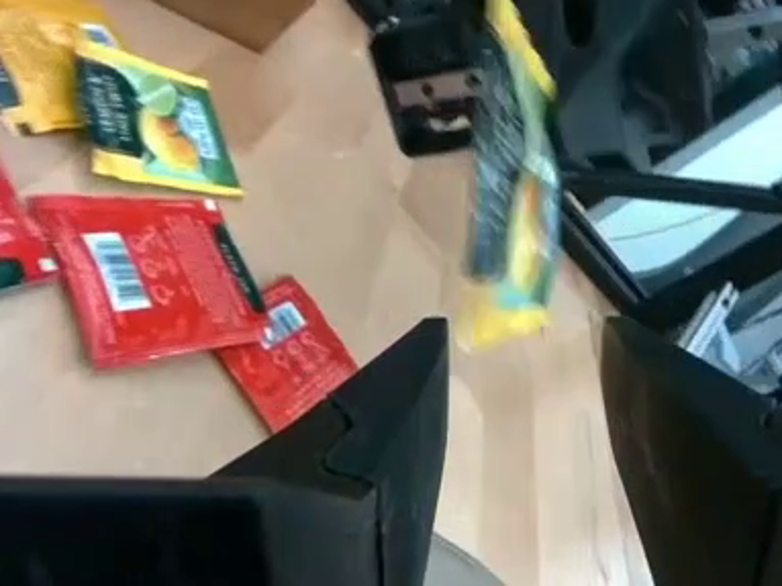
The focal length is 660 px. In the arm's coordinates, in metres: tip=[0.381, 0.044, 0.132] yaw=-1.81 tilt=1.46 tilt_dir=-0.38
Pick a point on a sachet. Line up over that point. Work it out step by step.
Sachet: at (507, 160)
Spot straight below the gripper: below the image
Error right in the image ≈ -0.004 m
Error up in the image ≈ 0.055 m
Image right, in the arm's axes = (cos(yaw), sin(yaw)) = (cos(-1.81), sin(-1.81)) = (-0.237, -0.972)
Image up, in the arm's axes = (-sin(yaw), cos(yaw)) = (0.972, -0.237)
Move = error right × image right + error up × image up = -0.004 × (-0.237, -0.972) + 0.055 × (0.972, -0.237) = (0.054, -0.009) m
Target = tip + move = (0.381, 0.044) + (0.054, -0.009) = (0.435, 0.035) m
Distance to move = √(0.054² + (-0.009)²) = 0.055 m
Lined up before moving (within 0.02 m)? 0.055 ≥ 0.02, so no
